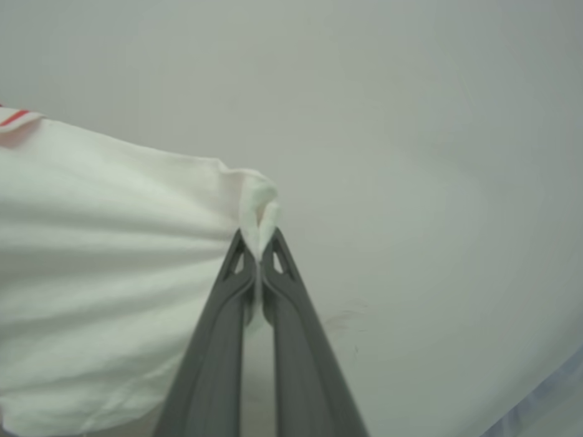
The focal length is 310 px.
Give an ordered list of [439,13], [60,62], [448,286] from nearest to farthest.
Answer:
1. [60,62]
2. [439,13]
3. [448,286]

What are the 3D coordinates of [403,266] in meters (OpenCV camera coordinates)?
(0.196, 0.085, 0.565)

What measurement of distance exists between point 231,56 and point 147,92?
0.122 meters

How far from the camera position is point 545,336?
68.0 centimetres

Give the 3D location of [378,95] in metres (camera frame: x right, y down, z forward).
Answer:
(0.120, -0.172, 0.435)

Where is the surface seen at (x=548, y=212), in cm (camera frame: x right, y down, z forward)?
(44.2, -1.0, 56.0)

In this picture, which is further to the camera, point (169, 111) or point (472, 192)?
point (472, 192)

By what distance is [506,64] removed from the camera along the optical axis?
0.426 metres

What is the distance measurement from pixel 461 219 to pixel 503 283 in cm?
18.8

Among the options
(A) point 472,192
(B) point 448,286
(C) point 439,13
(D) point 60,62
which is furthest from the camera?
(B) point 448,286

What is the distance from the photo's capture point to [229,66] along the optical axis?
1.279ft

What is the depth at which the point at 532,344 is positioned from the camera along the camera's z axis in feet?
2.319

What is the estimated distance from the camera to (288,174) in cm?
46.4

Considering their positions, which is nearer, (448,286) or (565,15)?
(565,15)

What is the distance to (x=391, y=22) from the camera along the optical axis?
0.396 m

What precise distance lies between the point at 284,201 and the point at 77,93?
0.327 metres

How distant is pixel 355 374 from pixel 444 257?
31.0 centimetres

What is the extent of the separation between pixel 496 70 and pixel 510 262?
0.357m

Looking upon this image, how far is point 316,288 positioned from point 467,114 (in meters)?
0.360

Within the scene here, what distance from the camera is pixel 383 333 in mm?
625

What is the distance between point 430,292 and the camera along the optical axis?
601mm

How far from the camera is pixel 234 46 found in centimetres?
38.1

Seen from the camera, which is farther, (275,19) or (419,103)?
(419,103)
